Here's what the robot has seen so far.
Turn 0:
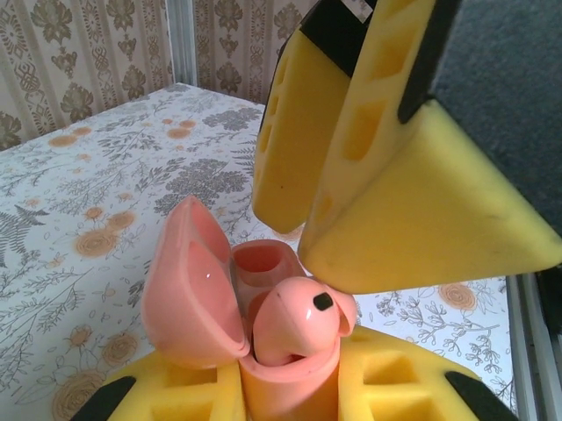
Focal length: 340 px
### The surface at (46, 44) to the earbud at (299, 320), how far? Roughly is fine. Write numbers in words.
Twenty-seven inches.

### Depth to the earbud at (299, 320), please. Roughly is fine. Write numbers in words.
Two inches.

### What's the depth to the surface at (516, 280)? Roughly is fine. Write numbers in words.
Fifteen inches.

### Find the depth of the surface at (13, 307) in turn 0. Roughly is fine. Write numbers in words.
Twelve inches.

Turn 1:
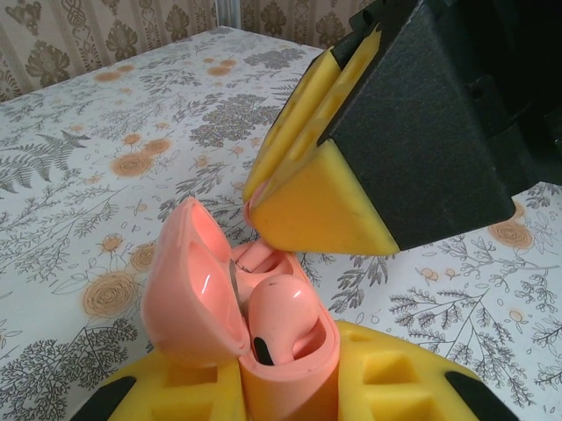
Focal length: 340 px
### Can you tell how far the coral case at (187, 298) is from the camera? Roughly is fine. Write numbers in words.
Two inches.

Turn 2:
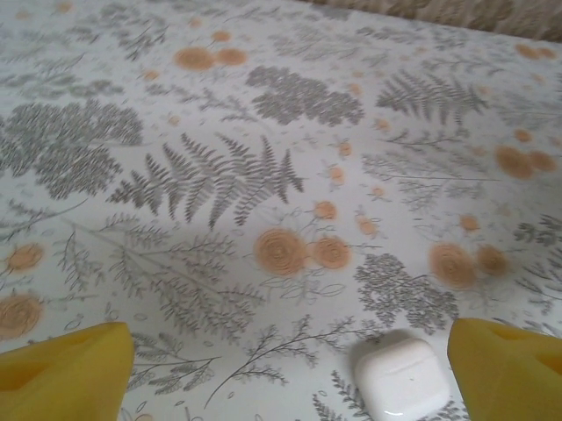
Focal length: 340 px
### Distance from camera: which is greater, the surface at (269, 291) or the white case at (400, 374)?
The surface at (269, 291).

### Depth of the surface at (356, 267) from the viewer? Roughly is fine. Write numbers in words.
Eleven inches.

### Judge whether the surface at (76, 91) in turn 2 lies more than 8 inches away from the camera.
Yes.

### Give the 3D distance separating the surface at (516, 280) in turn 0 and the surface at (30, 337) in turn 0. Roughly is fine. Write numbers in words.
Twenty inches.

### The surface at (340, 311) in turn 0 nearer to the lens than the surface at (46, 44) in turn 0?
Yes.

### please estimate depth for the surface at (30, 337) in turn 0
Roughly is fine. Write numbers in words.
Eleven inches.

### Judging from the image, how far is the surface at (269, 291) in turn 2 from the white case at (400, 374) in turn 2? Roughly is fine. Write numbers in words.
Four inches.

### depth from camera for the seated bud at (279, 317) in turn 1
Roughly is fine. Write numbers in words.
Three inches.

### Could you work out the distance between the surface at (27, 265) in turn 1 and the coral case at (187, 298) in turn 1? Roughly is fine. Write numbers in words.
Twelve inches.

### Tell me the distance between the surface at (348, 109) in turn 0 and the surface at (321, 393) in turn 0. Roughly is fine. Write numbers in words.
Two inches.

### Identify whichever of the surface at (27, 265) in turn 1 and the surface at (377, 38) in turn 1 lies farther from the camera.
The surface at (27, 265) in turn 1.

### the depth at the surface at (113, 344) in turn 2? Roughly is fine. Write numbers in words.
Three inches.

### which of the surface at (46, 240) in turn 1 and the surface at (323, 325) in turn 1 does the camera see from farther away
The surface at (46, 240) in turn 1.

